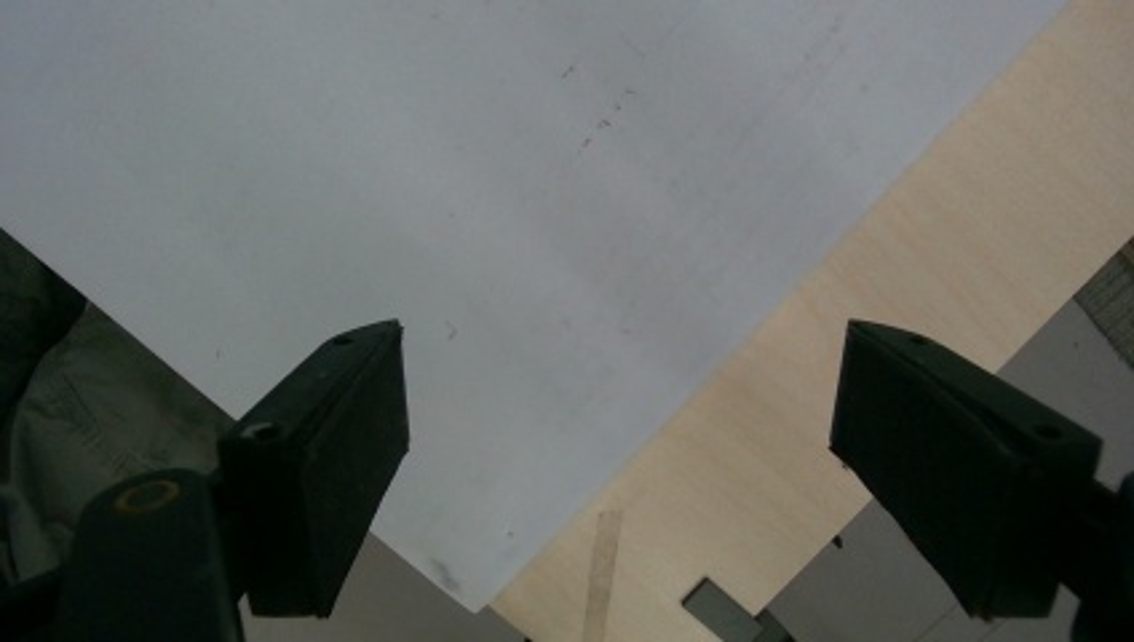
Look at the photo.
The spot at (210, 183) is 18 mm above the work surface.
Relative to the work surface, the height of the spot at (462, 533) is 19 mm.
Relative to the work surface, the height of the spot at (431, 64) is 19 mm.
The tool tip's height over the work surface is 179 mm.
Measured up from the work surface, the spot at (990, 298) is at 0 mm.
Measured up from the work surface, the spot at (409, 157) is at 19 mm.
